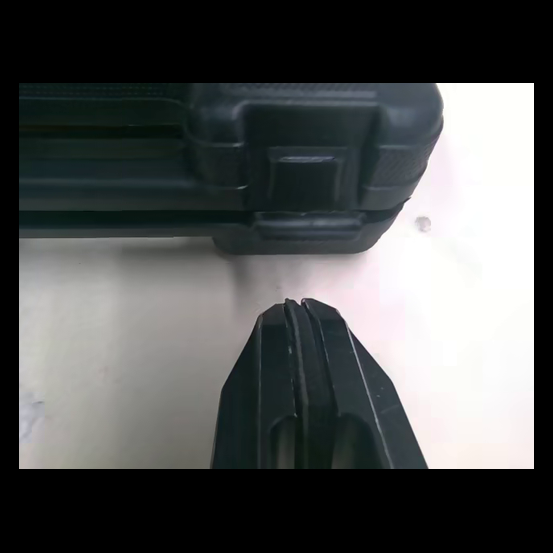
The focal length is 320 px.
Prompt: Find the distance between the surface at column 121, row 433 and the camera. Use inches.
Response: The camera sees the surface at column 121, row 433 at a depth of 3.9 inches.

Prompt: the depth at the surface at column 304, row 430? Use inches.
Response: The estimated depth of the surface at column 304, row 430 from the camera is 2.2 inches.

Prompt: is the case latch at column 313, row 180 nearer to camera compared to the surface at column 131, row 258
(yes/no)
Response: Yes.

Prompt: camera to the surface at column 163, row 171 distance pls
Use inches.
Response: The surface at column 163, row 171 is at a depth of 3.1 inches.

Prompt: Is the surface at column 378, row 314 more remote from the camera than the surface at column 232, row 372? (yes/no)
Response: Yes.

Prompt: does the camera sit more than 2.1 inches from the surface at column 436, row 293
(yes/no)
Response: Yes.

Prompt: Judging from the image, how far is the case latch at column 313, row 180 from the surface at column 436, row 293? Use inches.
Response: Measured point to point, the case latch at column 313, row 180 and the surface at column 436, row 293 are 2.8 inches apart.

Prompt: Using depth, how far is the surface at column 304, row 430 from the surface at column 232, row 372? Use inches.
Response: The direct distance between the surface at column 304, row 430 and the surface at column 232, row 372 works out to 0.7 inches.

